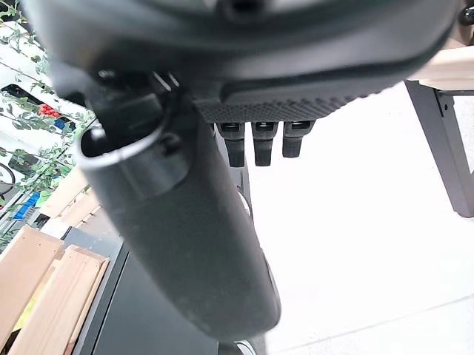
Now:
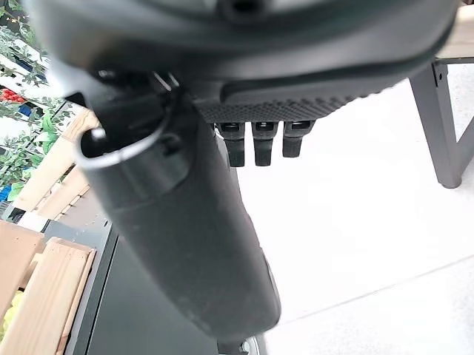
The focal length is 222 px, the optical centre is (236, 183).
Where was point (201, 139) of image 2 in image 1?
on the gripper
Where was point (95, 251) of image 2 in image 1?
[108, 261]
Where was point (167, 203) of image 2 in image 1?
on the gripper
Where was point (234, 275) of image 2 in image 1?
on the gripper
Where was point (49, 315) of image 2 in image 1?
[61, 319]
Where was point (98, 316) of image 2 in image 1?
[105, 323]
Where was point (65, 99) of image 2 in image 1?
moved
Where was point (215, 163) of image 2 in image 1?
on the gripper
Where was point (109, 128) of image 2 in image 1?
on the gripper
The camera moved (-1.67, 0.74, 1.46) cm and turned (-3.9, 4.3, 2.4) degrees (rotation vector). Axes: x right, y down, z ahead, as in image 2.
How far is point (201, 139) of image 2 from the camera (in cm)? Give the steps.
Same point in image 1: it moves with the camera, so can't triangulate
Depth ≈ 5.8 cm
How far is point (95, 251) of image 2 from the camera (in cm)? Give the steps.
Same point in image 1: (108, 261)
Lens distortion: small
With the camera's turn undone = (108, 261) rotated by (3.9, -4.3, -2.4) degrees = (91, 253)
Disparity in x = 91 − 95 = -4 px, too small to triangulate
Depth ≈ 39.1 cm
